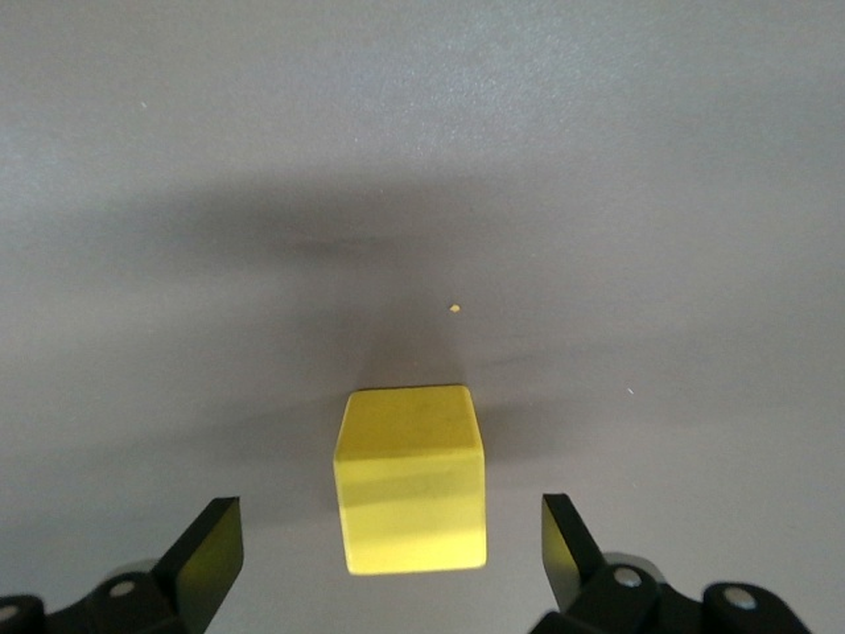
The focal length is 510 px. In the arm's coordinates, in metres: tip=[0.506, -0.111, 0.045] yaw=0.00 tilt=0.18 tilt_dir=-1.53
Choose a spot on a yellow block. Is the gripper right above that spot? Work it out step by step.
Yellow block: at (411, 480)
Where the gripper would land: (392, 491)
Error right in the image: about 0.006 m
Error up in the image: about 0.005 m
Image right, in the arm's axes = (cos(yaw), sin(yaw)) = (cos(0.00), sin(0.00)) = (1.000, 0.000)
Image up, in the arm's axes = (-sin(yaw), cos(yaw)) = (0.000, 1.000)
Move = error right * image right + error up * image up = 0.006 * (1.000, 0.000) + 0.005 * (0.000, 1.000) = (0.006, 0.005) m
Goal = tip + move = (0.506, -0.111) + (0.006, 0.005) = (0.512, -0.106) m
Length of the move = sqrt(0.006^2 + 0.005^2) = 0.008 m
Lined up (within 0.02 m)? 0.008 < 0.02, so yes
